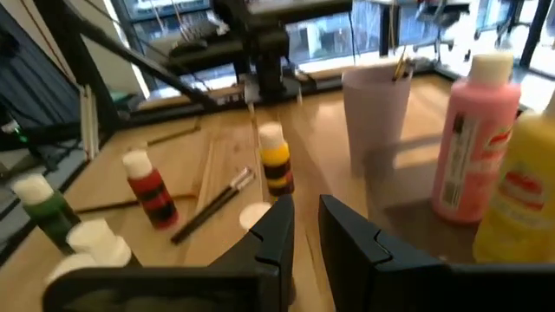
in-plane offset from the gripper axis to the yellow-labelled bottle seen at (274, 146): 2.0 cm left, 4.3 cm down
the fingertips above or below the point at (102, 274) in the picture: above
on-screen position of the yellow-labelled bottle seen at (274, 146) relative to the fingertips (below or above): above
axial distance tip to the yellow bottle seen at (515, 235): 6.9 cm
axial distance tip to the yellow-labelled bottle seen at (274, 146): 19.4 cm
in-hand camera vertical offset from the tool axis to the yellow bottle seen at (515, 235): 6.6 cm down
